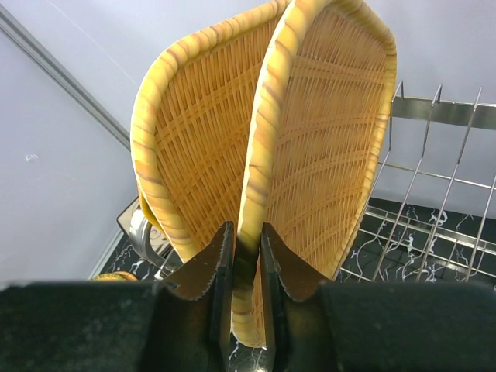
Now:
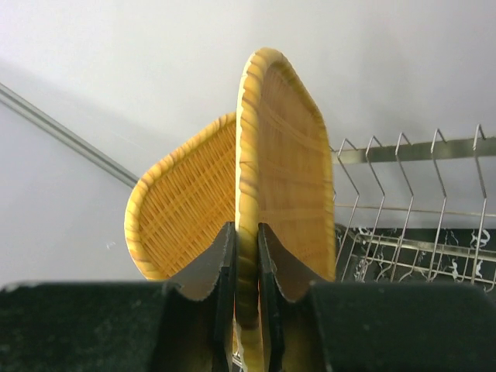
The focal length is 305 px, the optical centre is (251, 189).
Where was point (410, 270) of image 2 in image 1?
[371, 238]
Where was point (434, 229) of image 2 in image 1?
[398, 203]
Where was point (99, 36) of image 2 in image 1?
out of view
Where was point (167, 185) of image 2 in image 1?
[198, 75]
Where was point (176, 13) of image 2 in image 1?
out of view
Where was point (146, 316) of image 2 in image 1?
on the gripper
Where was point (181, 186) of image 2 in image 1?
[213, 84]
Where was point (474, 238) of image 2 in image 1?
[433, 217]
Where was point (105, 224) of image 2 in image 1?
[27, 128]
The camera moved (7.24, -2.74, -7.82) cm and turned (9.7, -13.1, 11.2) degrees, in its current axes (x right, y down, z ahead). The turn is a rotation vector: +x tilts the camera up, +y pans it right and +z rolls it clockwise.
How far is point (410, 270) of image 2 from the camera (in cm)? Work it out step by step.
In image 1: (371, 238)
Lens distortion: small
Corrected for the turn = (371, 238) rotated by (-9.7, 13.1, -11.2) degrees = (483, 267)
Parallax in x = 483 − 410 = 73 px
Pixels from centre = 483 − 251 = 232 px
Depth = (focal length × move right − pixels from centre × move ahead) / parallax = (305 × 7.24 − 232 × (-7.82)) / 73 = (2208.2 − (-1814.24)) / 73 = 4022.44 / 73 = 55.1 cm
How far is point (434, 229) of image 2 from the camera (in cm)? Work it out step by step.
In image 1: (398, 203)
Lens distortion: small
Corrected for the turn = (398, 203) rotated by (-9.7, 13.1, -11.2) degrees = (505, 220)
Parallax in x = 505 − 434 = 71 px
Pixels from centre = 505 − 251 = 254 px
Depth = (focal length × move right − pixels from centre × move ahead) / parallax = (305 × 7.24 − 254 × (-7.82)) / 71 = (2208.2 − (-1986.28)) / 71 = 4194.48 / 71 = 59.1 cm
